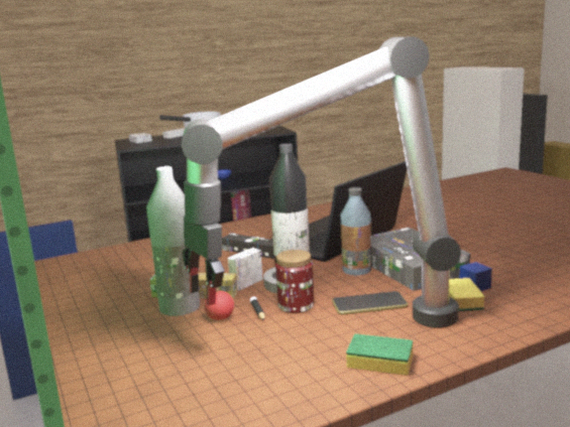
What's the spatial distance between the box at x=247, y=243 and pixel x=390, y=244? Tell me briefly.
Answer: Roughly 0.38 m.
Checking: how far is pixel x=401, y=233 from my camera right now? Tell me briefly.
Answer: Estimated at 1.51 m.
Depth reading at pixel x=125, y=421? Tell me briefly.
Answer: 0.91 m from the camera.
Camera distance of the bottle at x=289, y=203? Tell me briefly.
Answer: I'd say 1.38 m.
